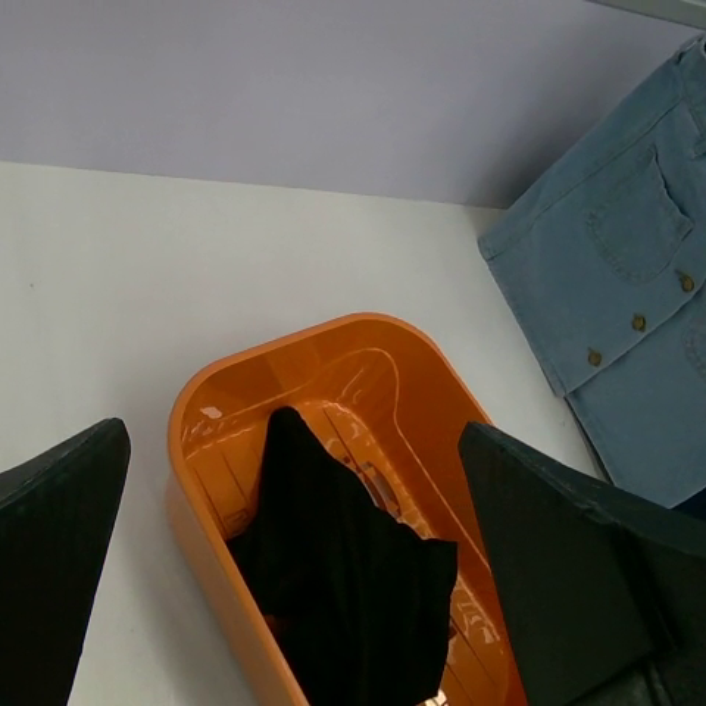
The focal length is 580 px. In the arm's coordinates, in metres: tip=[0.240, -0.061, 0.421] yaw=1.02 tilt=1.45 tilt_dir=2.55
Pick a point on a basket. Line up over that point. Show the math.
Basket: at (222, 462)
Where the gripper would land: (130, 636)
Offset right in the image ~ 0.061 m
Offset up in the image ~ 0.157 m
Image right, in the arm's axes = (cos(yaw), sin(yaw)) = (cos(1.02), sin(1.02)) = (0.523, 0.852)
Image up, in the arm's axes = (-sin(yaw), cos(yaw)) = (-0.852, 0.523)
Move = offset right * image right + offset up * image up = 0.061 * (0.523, 0.852) + 0.157 * (-0.852, 0.523) = (-0.102, 0.134) m
New position = tip + move = (0.240, -0.061) + (-0.102, 0.134) = (0.138, 0.073) m
Distance to move = sqrt((-0.102)**2 + 0.134**2) = 0.168 m
Lined up before moving (within 0.02 m)? 0.168 >= 0.02, so no
